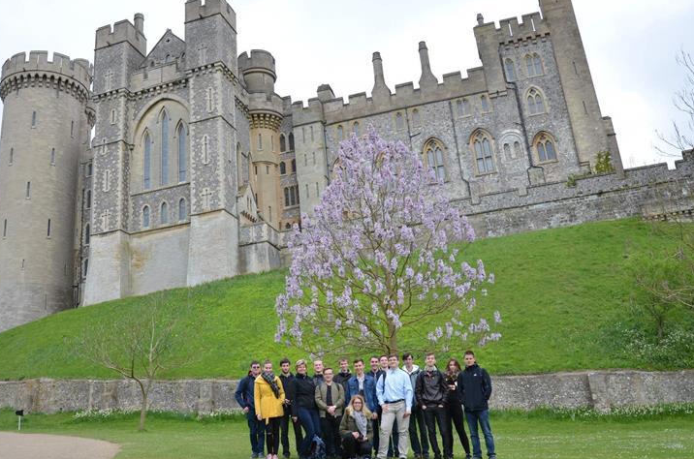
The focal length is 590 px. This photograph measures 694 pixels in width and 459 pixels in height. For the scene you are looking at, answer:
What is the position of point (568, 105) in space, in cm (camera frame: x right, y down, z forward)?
(1568, -886, 4252)

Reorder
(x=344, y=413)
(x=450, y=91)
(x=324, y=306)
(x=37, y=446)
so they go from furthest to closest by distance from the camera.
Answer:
(x=450, y=91) > (x=324, y=306) > (x=37, y=446) > (x=344, y=413)

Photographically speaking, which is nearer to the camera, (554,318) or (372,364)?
(372,364)

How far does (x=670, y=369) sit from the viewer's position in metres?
18.2

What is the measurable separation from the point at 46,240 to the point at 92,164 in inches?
279

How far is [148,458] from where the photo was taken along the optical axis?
10.9 m

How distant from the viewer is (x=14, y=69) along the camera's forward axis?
47.5m

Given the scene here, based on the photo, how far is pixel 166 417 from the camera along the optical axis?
2171 cm

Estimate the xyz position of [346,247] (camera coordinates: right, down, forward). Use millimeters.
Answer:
(-24, 523, 17395)

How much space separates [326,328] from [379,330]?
457cm

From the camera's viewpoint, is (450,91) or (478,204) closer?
(478,204)

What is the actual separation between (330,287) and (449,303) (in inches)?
127

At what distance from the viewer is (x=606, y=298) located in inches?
905

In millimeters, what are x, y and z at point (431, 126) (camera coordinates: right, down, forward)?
(6592, -8068, 46256)

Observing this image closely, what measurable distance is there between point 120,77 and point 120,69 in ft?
2.63

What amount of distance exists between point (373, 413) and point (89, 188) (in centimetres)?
4464

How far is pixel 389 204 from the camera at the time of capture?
16508 mm

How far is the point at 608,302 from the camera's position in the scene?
22.7 metres

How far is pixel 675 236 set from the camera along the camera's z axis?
26860mm

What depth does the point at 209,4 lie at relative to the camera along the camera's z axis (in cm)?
4415

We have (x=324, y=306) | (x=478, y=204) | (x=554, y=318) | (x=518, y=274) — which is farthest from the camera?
(x=478, y=204)

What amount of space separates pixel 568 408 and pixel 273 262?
25.6m

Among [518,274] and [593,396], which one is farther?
[518,274]
